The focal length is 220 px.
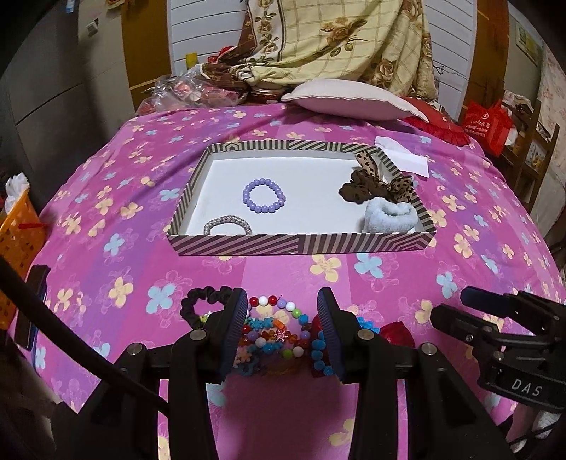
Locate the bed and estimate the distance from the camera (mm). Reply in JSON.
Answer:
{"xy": [354, 272], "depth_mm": 238}

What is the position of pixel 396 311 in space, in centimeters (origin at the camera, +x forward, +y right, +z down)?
(20.4, 12.2, 8.0)

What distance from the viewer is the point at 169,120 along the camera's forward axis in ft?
1.948

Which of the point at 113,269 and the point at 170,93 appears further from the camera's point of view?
the point at 170,93

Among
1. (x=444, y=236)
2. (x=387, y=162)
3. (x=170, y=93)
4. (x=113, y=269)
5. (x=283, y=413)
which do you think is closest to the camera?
(x=283, y=413)

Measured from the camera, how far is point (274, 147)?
14.90 inches

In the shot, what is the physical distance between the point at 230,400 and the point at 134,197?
0.340m

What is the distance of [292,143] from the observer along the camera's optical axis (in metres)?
0.374

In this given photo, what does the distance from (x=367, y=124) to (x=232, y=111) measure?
0.433 meters

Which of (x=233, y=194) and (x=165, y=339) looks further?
(x=233, y=194)

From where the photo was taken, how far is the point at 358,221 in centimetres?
29.0

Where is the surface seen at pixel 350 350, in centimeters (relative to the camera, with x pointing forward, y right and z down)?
(7.2, 2.6, 4.3)

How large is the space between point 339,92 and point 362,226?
1.342 feet

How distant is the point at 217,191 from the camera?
0.324 meters

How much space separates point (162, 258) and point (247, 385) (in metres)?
0.181

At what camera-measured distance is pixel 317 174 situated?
0.361m

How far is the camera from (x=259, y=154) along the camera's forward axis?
1.268ft

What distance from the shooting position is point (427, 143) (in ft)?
1.576
